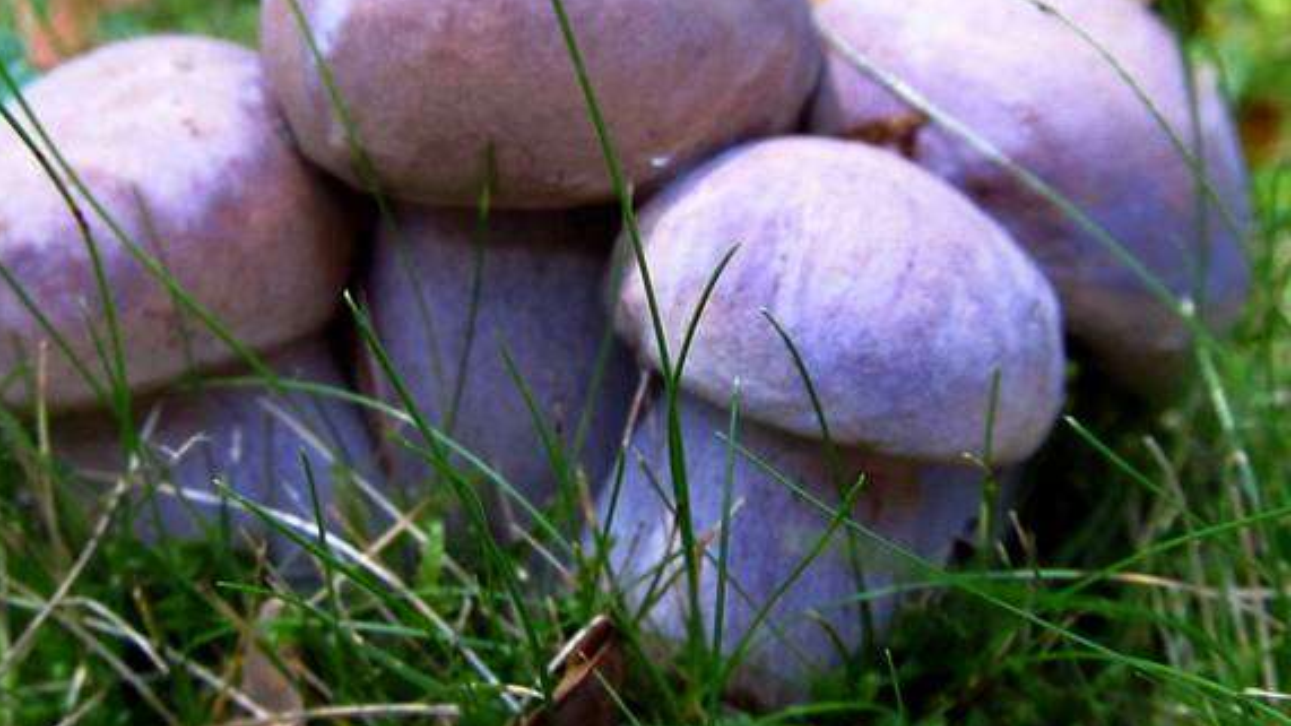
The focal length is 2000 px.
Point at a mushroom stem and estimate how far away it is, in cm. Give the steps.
Pixel: (776, 543)
Edge pixels: (609, 539), (966, 534)
Apparent size = √((966 − 609)² + (539 − 534)²) = 357 px
Physical size ≈ 4.8 cm
Depth = focal length × physical size ÷ apparent size = 2000 × 4.8 ÷ 357 = 26.9 cm
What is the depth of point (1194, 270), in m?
0.287
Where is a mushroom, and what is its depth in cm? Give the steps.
Pixel: (871, 365)
Edge pixels: (735, 695), (894, 157)
Apparent size = √((894 − 735)² + (695 − 157)²) = 561 px
Physical size ≈ 7.3 cm
Depth = focal length × physical size ÷ apparent size = 2000 × 7.3 ÷ 561 = 26.0 cm
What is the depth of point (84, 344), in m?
0.275
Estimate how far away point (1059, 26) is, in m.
0.289
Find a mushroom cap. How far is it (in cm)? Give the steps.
Pixel: (496, 28)
Edge pixels: (265, 5), (808, 5)
Apparent size = 808 − 265 = 543 px
Physical size ≈ 7.2 cm
Depth = focal length × physical size ÷ apparent size = 2000 × 7.2 ÷ 543 = 26.5 cm
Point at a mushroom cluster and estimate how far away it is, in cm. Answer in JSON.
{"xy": [534, 263], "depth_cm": 29.4}
